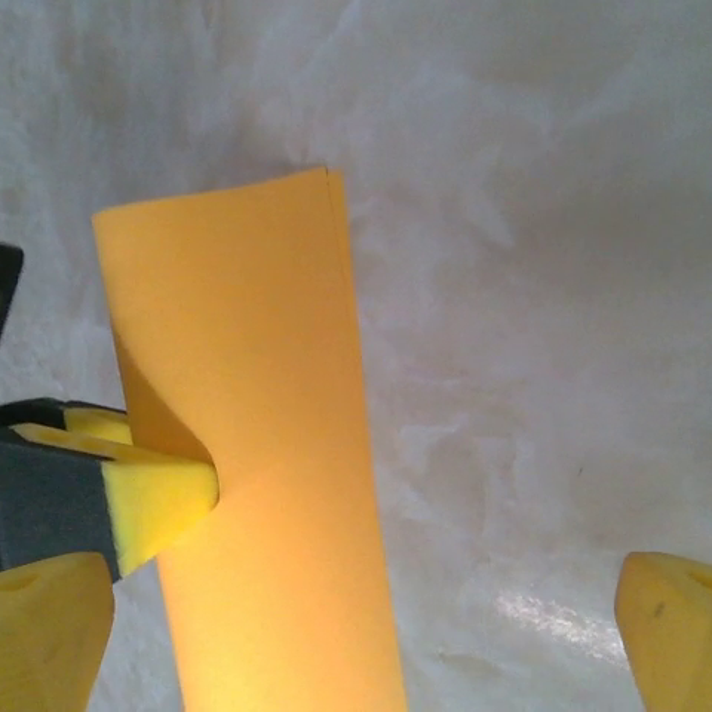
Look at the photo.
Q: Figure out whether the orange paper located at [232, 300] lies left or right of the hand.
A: Left for the orange paper located at [232, 300].
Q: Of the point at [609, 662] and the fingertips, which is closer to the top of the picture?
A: The fingertips are closer to the top edge than the point at [609, 662].
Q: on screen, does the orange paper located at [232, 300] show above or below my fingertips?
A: The orange paper located at [232, 300] appears above the fingertips in the photo.
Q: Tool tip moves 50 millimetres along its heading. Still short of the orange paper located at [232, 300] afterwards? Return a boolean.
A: true
